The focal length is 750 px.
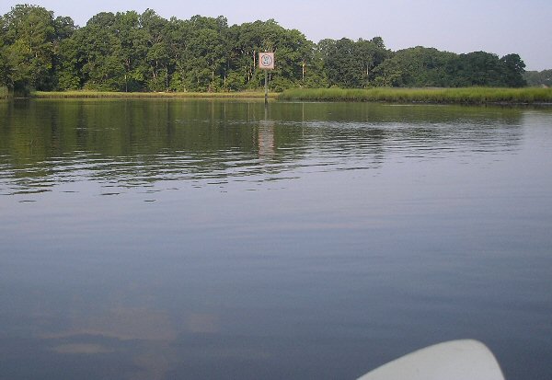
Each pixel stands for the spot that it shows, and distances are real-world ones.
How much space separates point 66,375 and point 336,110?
4324 cm

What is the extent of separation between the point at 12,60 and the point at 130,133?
4905 cm

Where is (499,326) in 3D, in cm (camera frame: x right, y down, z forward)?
(147, 90, 491)

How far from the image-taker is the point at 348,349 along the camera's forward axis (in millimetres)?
4461

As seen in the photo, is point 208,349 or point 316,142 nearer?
point 208,349

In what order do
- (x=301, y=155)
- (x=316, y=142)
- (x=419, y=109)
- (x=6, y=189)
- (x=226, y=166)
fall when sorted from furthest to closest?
(x=419, y=109) → (x=316, y=142) → (x=301, y=155) → (x=226, y=166) → (x=6, y=189)

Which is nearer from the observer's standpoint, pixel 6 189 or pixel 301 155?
pixel 6 189

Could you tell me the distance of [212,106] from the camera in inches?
2154

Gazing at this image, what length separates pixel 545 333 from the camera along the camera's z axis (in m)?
4.78

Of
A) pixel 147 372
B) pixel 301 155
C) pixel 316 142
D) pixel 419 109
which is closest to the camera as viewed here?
pixel 147 372

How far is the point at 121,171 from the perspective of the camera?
13.3 m

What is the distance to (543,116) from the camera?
3691cm

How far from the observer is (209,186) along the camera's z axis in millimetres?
11367

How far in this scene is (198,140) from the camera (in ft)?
68.9

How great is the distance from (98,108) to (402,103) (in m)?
27.2

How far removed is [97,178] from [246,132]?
42.5 ft

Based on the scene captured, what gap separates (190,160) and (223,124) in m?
14.2

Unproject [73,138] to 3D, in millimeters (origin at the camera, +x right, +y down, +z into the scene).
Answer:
(-5764, -1464, 21219)

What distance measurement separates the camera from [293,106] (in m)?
57.8

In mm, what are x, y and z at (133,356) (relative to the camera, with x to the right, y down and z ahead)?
(-830, 972, 4359)

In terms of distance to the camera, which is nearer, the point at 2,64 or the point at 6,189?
the point at 6,189

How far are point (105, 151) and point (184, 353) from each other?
44.3 ft

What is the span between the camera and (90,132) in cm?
2388
